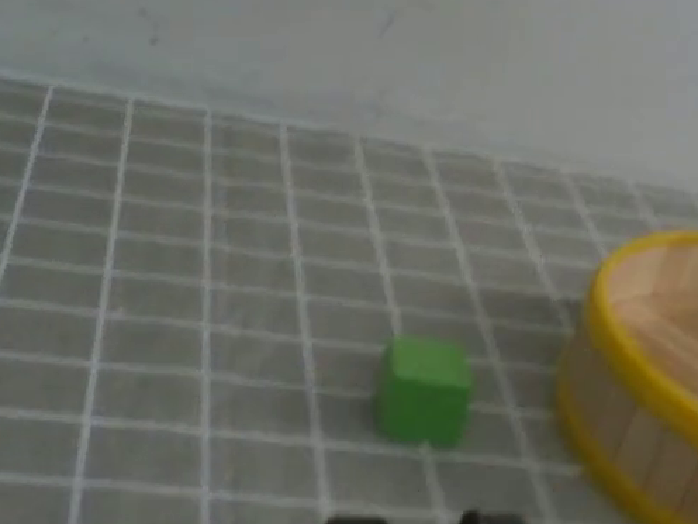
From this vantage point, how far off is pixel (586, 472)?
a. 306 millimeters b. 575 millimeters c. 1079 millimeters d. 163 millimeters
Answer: b
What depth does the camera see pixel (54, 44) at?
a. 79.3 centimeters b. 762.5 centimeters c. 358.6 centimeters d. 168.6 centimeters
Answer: a
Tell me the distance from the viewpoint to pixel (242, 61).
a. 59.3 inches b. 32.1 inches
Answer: b
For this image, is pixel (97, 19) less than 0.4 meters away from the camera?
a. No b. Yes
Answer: a
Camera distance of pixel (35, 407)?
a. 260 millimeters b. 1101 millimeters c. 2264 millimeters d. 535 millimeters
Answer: d
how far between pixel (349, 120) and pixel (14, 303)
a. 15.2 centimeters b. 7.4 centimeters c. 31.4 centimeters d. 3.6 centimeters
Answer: c
